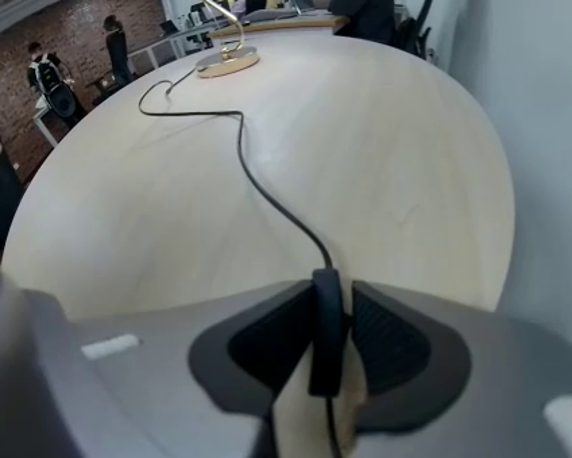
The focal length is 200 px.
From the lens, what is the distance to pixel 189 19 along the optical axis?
1.712 m

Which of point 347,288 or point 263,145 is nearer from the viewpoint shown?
point 347,288

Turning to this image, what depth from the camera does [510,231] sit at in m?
0.100

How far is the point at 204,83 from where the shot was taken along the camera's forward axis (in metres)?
0.354

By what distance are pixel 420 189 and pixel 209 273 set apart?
0.170 metres

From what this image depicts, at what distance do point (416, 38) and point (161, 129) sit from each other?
133.7 cm

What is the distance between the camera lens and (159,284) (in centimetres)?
14.5

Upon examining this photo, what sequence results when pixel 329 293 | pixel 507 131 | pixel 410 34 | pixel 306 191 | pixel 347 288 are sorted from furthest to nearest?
pixel 410 34, pixel 507 131, pixel 306 191, pixel 347 288, pixel 329 293

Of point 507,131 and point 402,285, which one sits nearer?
point 402,285

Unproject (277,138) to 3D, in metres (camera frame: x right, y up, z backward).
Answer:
(-0.012, 0.095, -0.204)

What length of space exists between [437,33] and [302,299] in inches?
90.47

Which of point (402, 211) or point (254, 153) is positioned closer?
point (402, 211)

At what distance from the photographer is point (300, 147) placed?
0.619ft

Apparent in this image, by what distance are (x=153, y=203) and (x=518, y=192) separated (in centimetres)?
77.7

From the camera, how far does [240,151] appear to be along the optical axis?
19.5 cm

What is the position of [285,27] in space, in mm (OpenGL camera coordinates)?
(-58, 992, -724)

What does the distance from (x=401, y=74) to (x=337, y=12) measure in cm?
106.5

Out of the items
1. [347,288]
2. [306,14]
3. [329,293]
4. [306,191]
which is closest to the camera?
[329,293]

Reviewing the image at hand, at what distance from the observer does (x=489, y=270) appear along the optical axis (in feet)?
0.316

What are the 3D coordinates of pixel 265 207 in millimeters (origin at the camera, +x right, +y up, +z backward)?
(-17, 17, -160)

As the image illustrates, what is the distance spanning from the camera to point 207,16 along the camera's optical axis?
1.760 m

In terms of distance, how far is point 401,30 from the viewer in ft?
2.320

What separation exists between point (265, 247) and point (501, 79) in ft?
3.072
